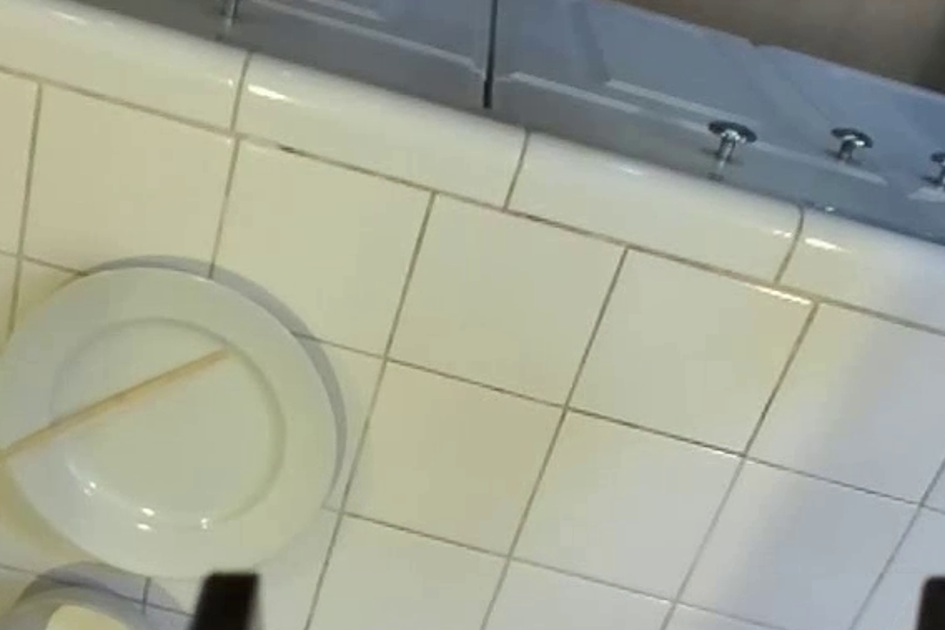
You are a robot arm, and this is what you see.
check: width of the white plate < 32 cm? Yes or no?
Yes.
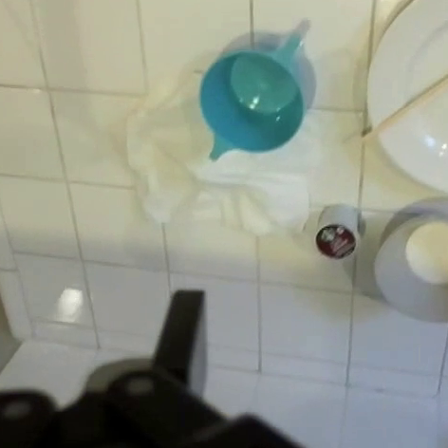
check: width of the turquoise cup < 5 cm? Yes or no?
No.
